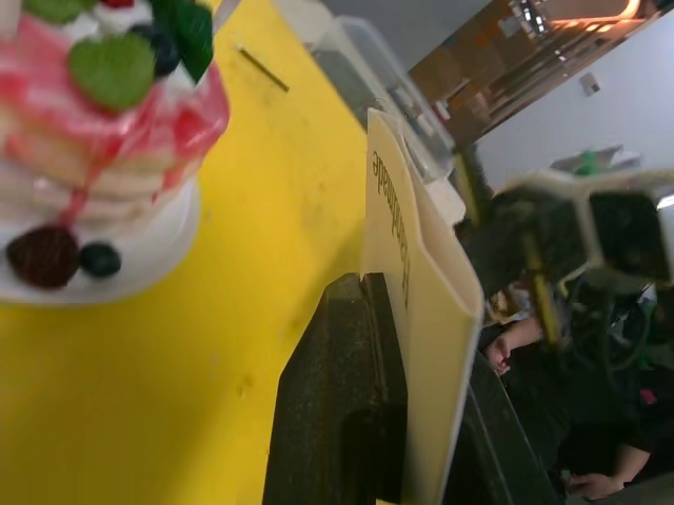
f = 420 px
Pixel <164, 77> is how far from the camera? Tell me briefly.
Maybe 12.6 cm.
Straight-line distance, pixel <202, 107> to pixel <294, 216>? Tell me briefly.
Looks like 13.6 cm.
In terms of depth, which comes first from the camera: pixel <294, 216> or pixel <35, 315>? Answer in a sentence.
It's pixel <35, 315>.
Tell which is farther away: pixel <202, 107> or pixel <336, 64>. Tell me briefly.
Pixel <336, 64>.
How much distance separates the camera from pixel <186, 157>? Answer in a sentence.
It's roughly 14.1 cm from the lens.
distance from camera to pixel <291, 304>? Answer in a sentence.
The camera is 23.3 cm from pixel <291, 304>.
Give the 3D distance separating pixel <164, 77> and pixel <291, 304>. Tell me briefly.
~13.8 cm
